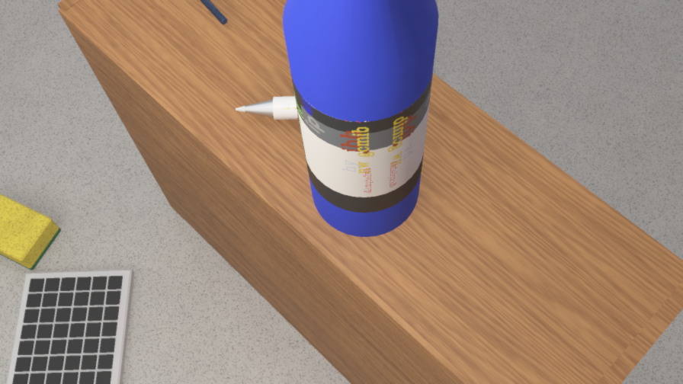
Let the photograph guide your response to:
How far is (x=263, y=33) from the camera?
0.60m

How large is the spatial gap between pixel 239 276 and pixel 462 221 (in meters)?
0.45

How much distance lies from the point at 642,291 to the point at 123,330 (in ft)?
1.96

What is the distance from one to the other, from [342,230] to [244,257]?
29.5cm

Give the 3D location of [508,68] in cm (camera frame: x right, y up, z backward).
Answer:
(22.9, 16.9, -102.5)

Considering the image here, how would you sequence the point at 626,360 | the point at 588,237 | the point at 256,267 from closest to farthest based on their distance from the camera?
the point at 626,360, the point at 588,237, the point at 256,267

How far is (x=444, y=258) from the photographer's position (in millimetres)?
505

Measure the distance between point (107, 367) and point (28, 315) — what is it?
11.9 cm

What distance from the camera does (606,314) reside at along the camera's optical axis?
483mm

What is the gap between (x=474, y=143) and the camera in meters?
0.54

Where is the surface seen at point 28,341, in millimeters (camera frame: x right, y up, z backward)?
(-361, -173, -864)

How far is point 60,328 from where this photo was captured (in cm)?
86.9

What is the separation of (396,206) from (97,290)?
535 millimetres

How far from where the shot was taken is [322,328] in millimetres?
727

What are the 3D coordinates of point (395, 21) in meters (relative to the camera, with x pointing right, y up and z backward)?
(0.024, 0.076, -0.333)

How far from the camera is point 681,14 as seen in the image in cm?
105.4

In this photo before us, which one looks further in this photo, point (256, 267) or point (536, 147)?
point (536, 147)

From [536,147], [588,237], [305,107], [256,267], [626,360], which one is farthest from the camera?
[536,147]

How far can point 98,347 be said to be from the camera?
86.1cm

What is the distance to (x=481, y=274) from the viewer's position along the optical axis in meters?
0.50

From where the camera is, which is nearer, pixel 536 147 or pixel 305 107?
pixel 305 107

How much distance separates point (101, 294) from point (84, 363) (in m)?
0.08

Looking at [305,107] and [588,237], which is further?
[588,237]
